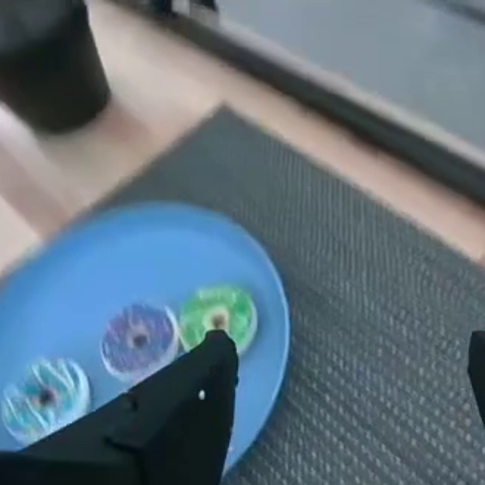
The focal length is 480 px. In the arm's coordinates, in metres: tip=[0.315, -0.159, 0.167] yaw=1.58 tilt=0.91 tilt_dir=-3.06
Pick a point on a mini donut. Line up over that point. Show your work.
Mini donut: at (138, 343)
Spot straight below the gripper: (360, 475)
Error right in the image ≈ -0.131 m
Error up in the image ≈ 0.073 m
Image right, in the arm's axes = (cos(yaw), sin(yaw)) = (cos(1.58), sin(1.58)) = (-0.009, 1.000)
Image up, in the arm's axes = (-sin(yaw), cos(yaw)) = (-1.000, -0.009)
Move = error right × image right + error up × image up = -0.131 × (-0.009, 1.000) + 0.073 × (-1.000, -0.009) = (-0.072, -0.132) m
Goal = tip + move = (0.315, -0.159) + (-0.072, -0.132) = (0.243, -0.291) m
Distance to move = √((-0.072)² + (-0.132)²) = 0.150 m
Lined up before moving (within 0.02 m)? 0.150 ≥ 0.02, so no
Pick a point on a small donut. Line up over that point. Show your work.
Small donut: at (47, 399)
Spot straight below the gripper: (360, 475)
Error right in the image ≈ -0.183 m
Error up in the image ≈ 0.041 m
Image right, in the arm's axes = (cos(yaw), sin(yaw)) = (cos(1.58), sin(1.58)) = (-0.009, 1.000)
Image up, in the arm's axes = (-sin(yaw), cos(yaw)) = (-1.000, -0.009)
Move = error right × image right + error up × image up = -0.183 × (-0.009, 1.000) + 0.041 × (-1.000, -0.009) = (-0.039, -0.183) m
Goal = tip + move = (0.315, -0.159) + (-0.039, -0.183) = (0.276, -0.342) m
Distance to move = √((-0.039)² + (-0.183)²) = 0.187 m
Lined up before moving (within 0.02 m)? 0.187 ≥ 0.02, so no
